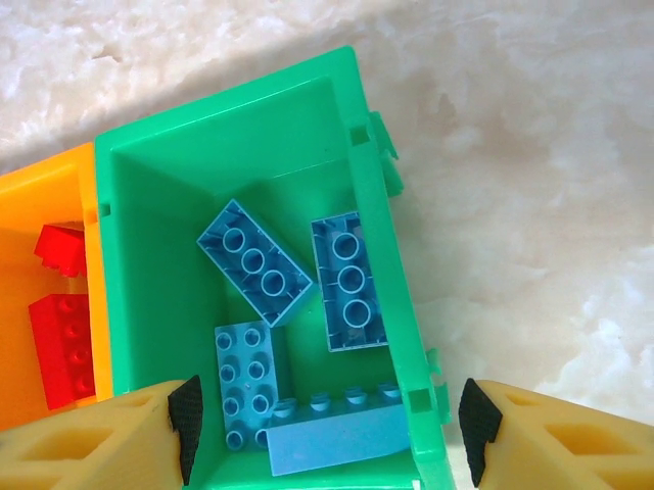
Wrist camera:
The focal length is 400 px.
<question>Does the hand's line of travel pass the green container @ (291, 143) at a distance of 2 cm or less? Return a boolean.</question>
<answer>false</answer>
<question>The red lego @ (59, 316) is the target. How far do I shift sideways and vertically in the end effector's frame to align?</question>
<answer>15.7 cm left, 6.5 cm down</answer>
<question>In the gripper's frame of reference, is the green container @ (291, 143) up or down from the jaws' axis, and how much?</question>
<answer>3.4 cm up</answer>
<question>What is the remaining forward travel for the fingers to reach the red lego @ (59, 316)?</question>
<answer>12.5 cm</answer>
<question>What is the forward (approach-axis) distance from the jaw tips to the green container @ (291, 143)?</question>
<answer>12.7 cm</answer>
